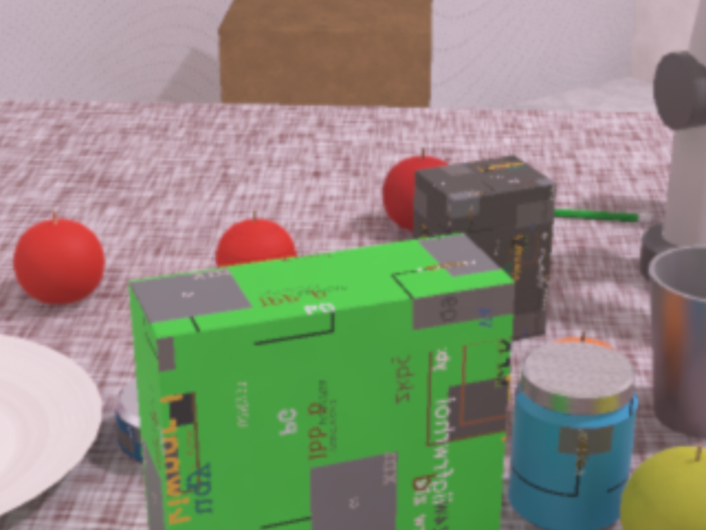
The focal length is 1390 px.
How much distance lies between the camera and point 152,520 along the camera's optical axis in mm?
677

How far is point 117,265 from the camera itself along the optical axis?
1.165 meters

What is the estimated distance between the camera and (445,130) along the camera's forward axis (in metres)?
1.470

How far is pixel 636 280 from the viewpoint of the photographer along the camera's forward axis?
1141 mm

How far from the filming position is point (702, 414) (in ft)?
2.985

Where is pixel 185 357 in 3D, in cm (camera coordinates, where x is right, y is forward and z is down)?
(-7.2, 59.7, 4.0)

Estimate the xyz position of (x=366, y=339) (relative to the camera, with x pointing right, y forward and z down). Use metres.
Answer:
(0.006, 0.624, 0.034)

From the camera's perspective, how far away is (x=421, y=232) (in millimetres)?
1030

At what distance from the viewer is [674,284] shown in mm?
943

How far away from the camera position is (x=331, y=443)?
641 millimetres

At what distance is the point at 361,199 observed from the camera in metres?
1.298
